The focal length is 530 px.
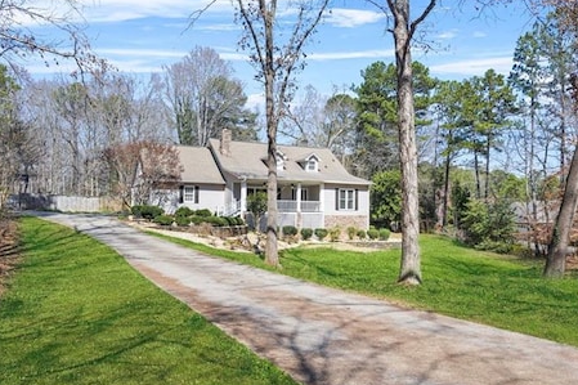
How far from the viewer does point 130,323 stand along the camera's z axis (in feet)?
22.2

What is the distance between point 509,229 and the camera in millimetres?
30415

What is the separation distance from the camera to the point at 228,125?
55065 mm

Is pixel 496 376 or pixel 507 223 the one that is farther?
pixel 507 223

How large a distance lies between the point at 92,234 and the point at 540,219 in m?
20.9

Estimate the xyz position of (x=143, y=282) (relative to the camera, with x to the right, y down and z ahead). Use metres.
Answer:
(-2.69, 1.68, 10.12)

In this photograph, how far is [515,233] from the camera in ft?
99.0

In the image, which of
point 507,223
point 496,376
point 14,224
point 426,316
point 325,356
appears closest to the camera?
point 496,376

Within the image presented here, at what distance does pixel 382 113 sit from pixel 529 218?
19743mm

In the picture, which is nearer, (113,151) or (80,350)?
(80,350)

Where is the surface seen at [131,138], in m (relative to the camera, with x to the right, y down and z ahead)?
(-14.24, -4.91, 49.82)

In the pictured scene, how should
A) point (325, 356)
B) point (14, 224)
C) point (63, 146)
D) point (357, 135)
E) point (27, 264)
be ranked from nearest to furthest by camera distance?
point (325, 356), point (27, 264), point (14, 224), point (357, 135), point (63, 146)

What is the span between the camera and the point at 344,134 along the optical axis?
4943cm

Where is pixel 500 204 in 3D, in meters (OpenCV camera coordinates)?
(12.67, 0.69, 31.28)

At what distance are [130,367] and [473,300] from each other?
546cm

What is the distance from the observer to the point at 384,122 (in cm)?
4570

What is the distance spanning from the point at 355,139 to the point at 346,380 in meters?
45.1

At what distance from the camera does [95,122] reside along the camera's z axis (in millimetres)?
55009

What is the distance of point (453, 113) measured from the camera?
42.7m

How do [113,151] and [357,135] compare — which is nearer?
[113,151]

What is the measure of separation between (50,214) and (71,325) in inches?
1328

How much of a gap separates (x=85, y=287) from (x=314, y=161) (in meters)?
26.4

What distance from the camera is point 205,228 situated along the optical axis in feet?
86.6
